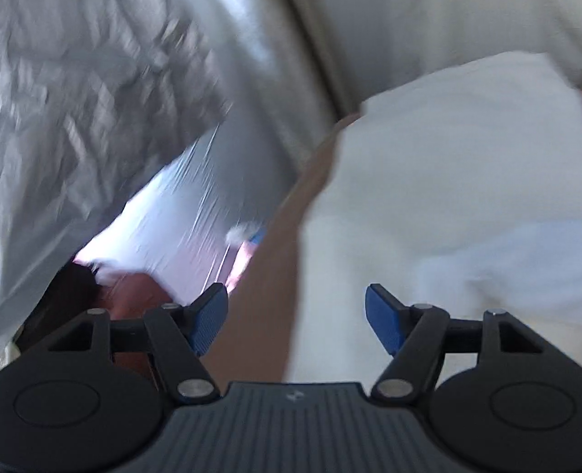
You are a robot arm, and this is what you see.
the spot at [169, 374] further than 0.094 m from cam no
